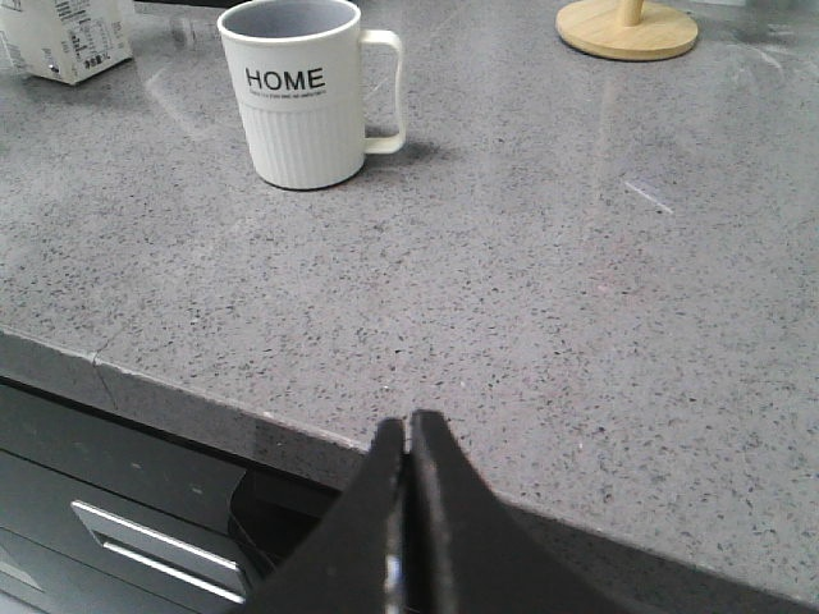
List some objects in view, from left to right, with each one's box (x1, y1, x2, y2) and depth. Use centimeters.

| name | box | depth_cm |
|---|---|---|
| white carton | [0, 0, 132, 84] | 51.0 |
| white mug | [218, 0, 406, 189] | 33.3 |
| round wooden stand | [555, 0, 697, 61] | 54.0 |

